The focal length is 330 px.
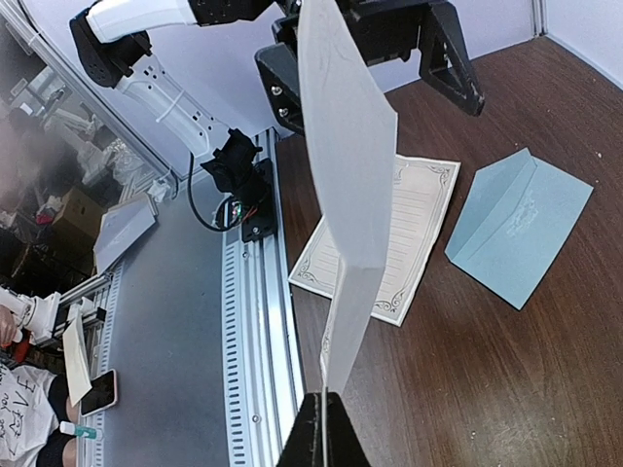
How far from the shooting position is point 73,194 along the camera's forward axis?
2.454 m

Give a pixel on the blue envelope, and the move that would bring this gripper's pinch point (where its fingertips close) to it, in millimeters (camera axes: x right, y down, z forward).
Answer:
(521, 238), offset (262, -45, 278)

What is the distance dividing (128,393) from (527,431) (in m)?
0.640

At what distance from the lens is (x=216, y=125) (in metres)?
0.483

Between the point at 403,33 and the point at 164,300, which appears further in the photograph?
the point at 164,300

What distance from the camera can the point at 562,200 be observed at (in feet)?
1.198

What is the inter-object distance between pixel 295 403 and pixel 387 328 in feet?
0.502

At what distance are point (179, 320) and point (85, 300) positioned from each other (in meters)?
0.396

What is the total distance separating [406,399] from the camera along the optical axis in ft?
1.098

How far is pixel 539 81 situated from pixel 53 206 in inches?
133.29

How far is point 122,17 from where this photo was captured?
0.923ft

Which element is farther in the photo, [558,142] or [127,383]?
[127,383]

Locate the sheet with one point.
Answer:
[350,165]

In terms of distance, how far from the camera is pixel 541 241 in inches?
13.96

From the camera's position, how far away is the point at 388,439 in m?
0.316

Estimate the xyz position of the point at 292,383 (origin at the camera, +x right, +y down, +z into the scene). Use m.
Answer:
(-0.031, 0.200, 0.402)

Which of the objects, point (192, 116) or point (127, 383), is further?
point (127, 383)

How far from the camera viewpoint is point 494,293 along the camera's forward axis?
13.98 inches

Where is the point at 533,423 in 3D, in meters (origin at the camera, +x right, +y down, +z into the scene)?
(0.230, 0.204, 0.255)
